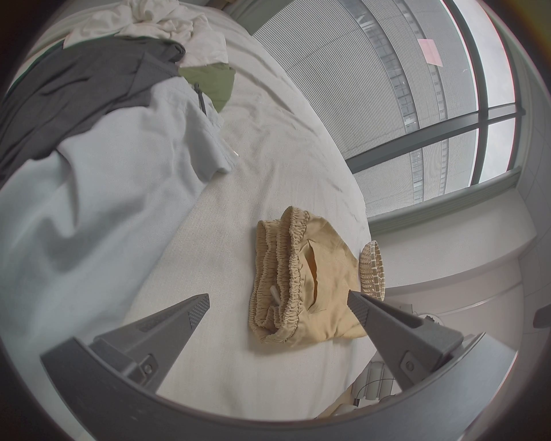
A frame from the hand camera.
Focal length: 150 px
[request] For this image, is the surface at <322, 112> less than 0.43 m away from the camera?
[a] No
[b] Yes
[reply] [a]
[request] For this image, is the surface at <161, 176> less than 0.052 m away from the camera?
[a] Yes
[b] No
[reply] [b]
[request] For this image, is the surface at <197, 155> less than 0.078 m away from the camera?
[a] No
[b] Yes
[reply] [a]
[request] For this image, is the surface at <287, 234> less than 0.1 m away from the camera?
[a] No
[b] Yes
[reply] [a]
[request] For this image, is the surface at <253, 249> less than 0.1 m away from the camera?
[a] Yes
[b] No
[reply] [b]
[request] For this image, is the surface at <376, 101> less than 0.3 m away from the camera?
[a] Yes
[b] No
[reply] [b]
